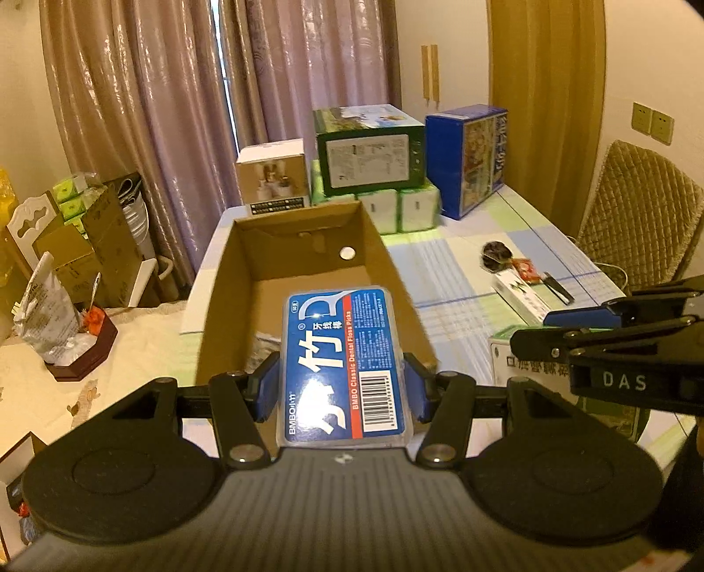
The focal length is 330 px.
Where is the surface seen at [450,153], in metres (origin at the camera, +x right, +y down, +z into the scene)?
(0.228, -0.269, 0.638)

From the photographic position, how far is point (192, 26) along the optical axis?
107.8 cm

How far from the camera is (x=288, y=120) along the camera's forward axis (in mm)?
1477

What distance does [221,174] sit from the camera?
5.189 ft

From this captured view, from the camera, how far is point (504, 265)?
0.552 m

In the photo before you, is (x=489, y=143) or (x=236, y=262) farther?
(x=489, y=143)

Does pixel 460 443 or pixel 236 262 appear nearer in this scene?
pixel 460 443

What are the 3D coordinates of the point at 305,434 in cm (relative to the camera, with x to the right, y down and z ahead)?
(-1.5, 6.1, 11.8)

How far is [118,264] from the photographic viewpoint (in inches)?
42.95

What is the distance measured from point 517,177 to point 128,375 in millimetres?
1321

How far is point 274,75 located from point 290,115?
22.7cm

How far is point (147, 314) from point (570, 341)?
1.146 meters

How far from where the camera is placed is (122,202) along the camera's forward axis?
123.5cm

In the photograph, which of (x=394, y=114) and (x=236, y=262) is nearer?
(x=236, y=262)

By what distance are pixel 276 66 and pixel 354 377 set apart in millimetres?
1599

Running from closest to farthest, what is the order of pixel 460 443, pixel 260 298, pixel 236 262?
pixel 460 443, pixel 236 262, pixel 260 298

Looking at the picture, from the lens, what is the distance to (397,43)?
1277 millimetres

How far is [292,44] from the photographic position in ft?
4.100

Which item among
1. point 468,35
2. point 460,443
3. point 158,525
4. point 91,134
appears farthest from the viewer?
point 91,134

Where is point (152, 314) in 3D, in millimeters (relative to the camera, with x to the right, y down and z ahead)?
(-638, 116, 965)

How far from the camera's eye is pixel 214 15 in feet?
3.504

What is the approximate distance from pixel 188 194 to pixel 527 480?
185.0 cm

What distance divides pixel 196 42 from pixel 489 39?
1.299 metres
